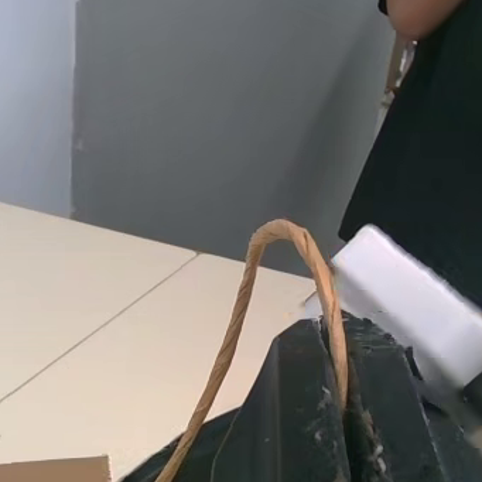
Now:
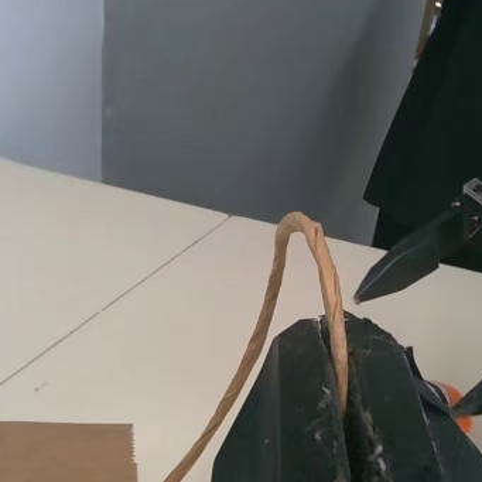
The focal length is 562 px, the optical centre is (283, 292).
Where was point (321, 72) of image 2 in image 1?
[291, 110]
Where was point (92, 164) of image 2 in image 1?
[61, 200]
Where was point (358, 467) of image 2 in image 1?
on the gripper
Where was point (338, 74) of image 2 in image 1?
[307, 112]
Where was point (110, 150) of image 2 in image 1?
[80, 184]
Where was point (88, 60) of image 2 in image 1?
[58, 95]
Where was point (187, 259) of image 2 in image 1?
[154, 299]
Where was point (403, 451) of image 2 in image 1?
on the gripper
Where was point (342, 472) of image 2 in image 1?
on the gripper
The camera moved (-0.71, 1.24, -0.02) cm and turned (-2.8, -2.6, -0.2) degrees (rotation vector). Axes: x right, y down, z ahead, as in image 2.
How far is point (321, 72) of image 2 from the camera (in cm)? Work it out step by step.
Match in image 1: (291, 110)
Lens distortion: small
Without the rotation = (291, 110) rotated by (2.8, 2.6, 0.2) degrees = (318, 79)
Parallax in y = 79 - 72 = 7 px, too small to triangulate
Depth ≈ 88.5 cm
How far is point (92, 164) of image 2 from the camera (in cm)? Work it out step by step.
Match in image 1: (61, 200)
Lens distortion: small
Without the rotation = (61, 200) rotated by (2.8, 2.6, 0.2) degrees = (88, 173)
Parallax in y = 173 - 164 = 9 px, too small to triangulate
Depth ≈ 96.1 cm
